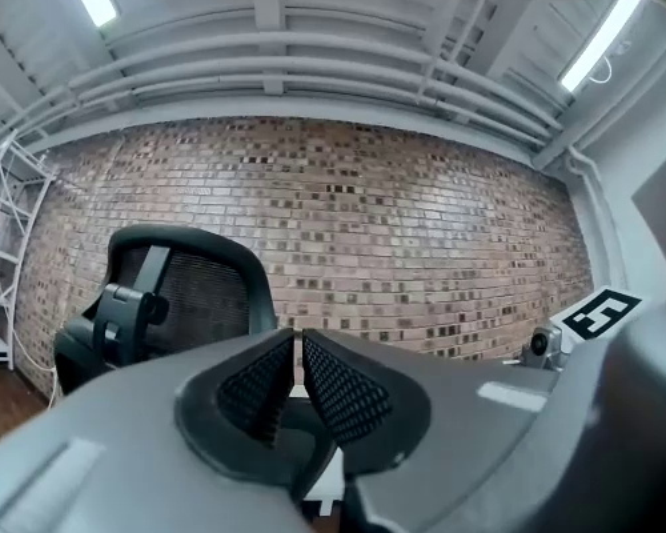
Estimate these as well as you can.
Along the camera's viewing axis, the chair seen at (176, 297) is 198 mm out.
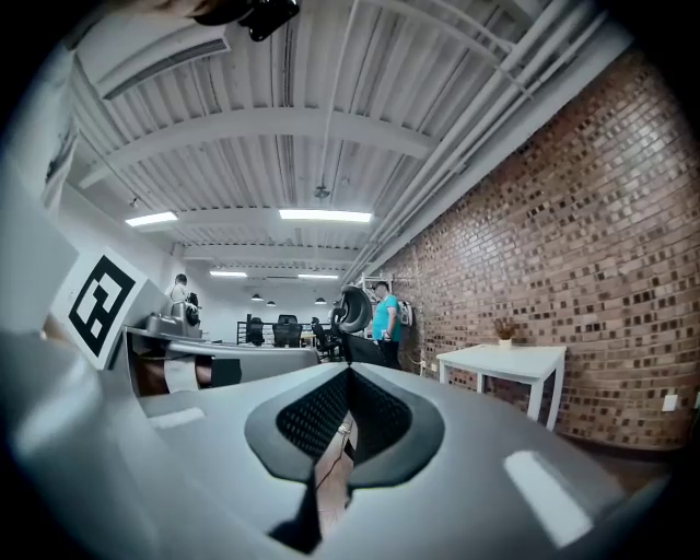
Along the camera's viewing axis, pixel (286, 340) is 2650 mm out.
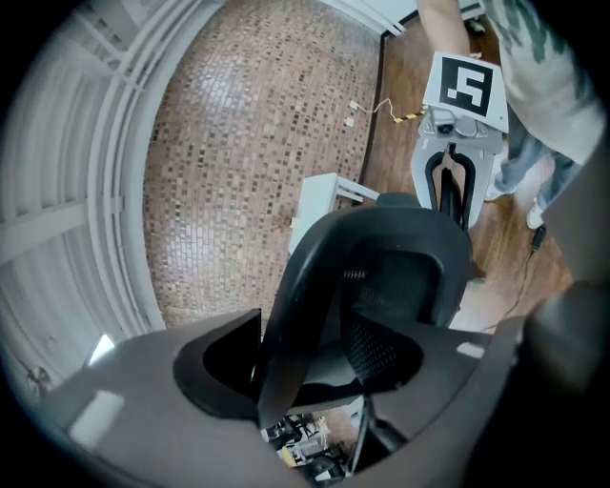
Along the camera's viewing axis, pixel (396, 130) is 1165 mm out.
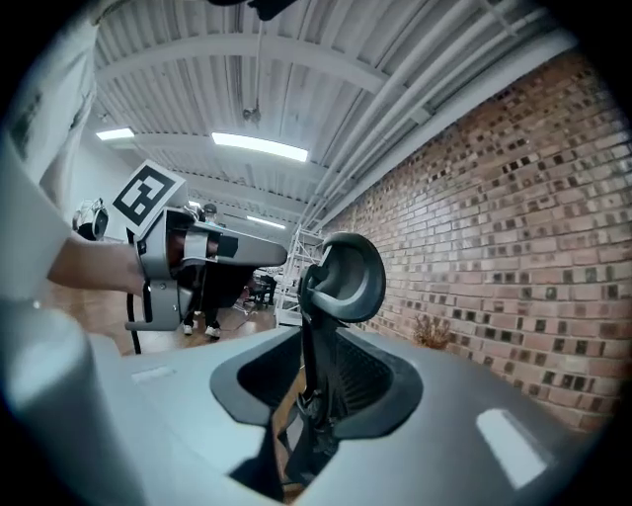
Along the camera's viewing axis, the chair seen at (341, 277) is 334 mm out.
